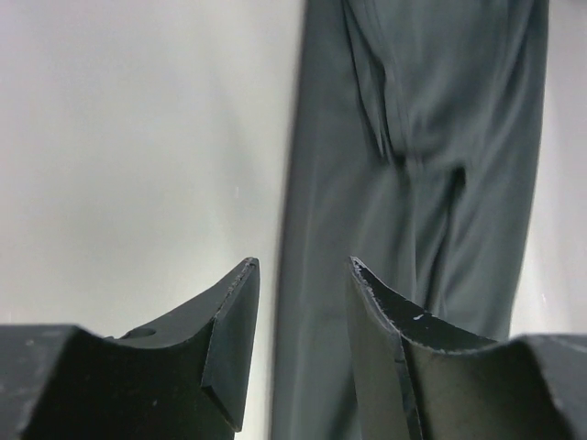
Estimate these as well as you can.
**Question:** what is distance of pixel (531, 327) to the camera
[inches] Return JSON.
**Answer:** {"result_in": 13.7}

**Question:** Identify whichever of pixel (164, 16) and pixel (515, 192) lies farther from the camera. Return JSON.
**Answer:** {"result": "pixel (515, 192)"}

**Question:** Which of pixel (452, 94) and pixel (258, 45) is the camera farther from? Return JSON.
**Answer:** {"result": "pixel (452, 94)"}

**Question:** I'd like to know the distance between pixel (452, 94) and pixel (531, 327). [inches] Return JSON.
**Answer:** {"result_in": 9.5}

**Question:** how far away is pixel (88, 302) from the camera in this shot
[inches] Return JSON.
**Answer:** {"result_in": 7.8}

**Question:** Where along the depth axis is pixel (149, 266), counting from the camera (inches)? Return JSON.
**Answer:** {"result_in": 8.2}

